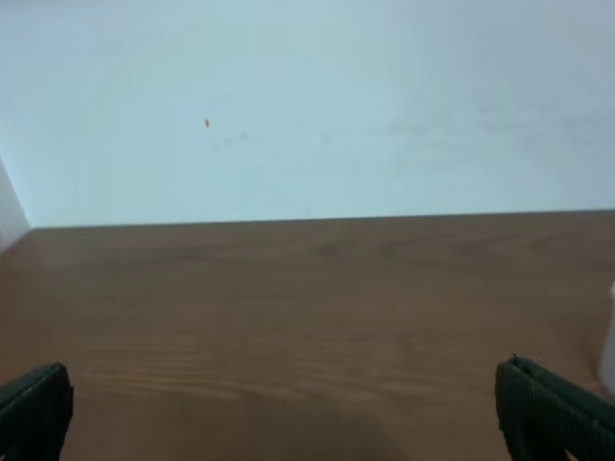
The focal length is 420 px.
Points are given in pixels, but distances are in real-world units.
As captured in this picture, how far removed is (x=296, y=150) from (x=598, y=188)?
18.21 inches

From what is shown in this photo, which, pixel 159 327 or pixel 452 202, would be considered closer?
pixel 159 327

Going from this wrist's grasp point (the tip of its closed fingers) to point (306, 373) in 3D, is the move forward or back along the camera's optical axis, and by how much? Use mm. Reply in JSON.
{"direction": "forward", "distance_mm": 305}

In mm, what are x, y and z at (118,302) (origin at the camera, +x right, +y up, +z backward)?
(-236, -90, -510)

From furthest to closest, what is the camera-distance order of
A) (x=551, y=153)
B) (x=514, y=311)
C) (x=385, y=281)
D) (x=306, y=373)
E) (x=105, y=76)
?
(x=551, y=153)
(x=105, y=76)
(x=385, y=281)
(x=514, y=311)
(x=306, y=373)

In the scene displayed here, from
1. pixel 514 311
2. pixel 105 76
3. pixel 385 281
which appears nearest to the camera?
pixel 514 311

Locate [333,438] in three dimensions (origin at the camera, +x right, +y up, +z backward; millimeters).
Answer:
(21, -170, -339)

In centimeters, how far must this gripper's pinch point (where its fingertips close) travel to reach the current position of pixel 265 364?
33.5

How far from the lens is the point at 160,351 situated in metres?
0.434

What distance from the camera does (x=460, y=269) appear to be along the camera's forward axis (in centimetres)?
53.2

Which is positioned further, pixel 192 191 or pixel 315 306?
pixel 192 191

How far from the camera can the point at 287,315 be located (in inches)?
18.69

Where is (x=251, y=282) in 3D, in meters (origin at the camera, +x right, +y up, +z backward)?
(-0.072, -0.067, -0.533)

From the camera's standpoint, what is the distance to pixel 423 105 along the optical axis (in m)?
0.580

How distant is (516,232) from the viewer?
60.7 centimetres

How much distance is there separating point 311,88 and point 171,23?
0.202 metres

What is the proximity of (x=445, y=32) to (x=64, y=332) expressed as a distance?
23.28 inches

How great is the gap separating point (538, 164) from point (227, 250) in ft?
1.560

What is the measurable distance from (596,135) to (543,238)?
169mm

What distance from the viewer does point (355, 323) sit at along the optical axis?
17.96 inches

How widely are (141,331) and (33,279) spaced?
22.2 centimetres

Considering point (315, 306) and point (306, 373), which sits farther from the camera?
point (315, 306)

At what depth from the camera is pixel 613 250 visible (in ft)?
1.810

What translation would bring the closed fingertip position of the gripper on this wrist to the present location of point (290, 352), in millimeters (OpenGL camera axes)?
(-15, -91, -328)

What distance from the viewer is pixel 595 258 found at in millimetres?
539

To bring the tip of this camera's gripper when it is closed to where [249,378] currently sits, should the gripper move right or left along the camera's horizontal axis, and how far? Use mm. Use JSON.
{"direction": "left", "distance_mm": 53}

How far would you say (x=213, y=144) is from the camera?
61.3 centimetres
